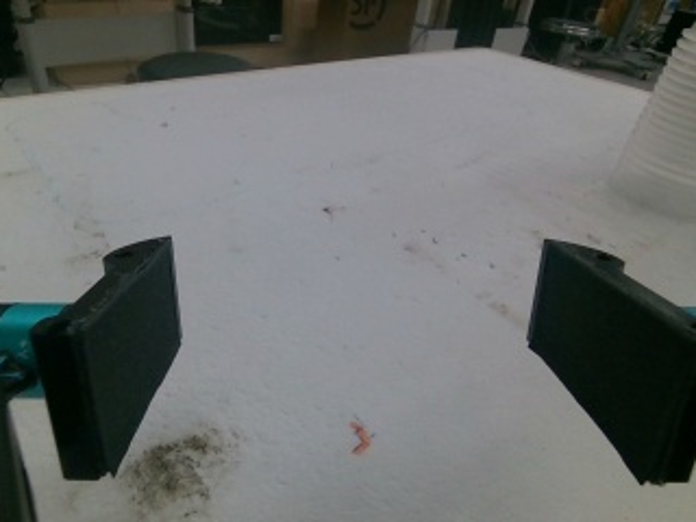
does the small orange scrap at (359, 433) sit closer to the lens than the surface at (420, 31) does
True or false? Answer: true
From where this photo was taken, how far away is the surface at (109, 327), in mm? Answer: The camera is 70 millimeters from the surface at (109, 327).
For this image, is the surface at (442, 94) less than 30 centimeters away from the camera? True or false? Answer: false
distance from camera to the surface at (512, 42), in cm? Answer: Maybe 257.1 centimeters.
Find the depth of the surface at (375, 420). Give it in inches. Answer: It's about 6.0 inches away.
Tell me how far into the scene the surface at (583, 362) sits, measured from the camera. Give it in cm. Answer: It's roughly 9.3 centimeters from the lens.
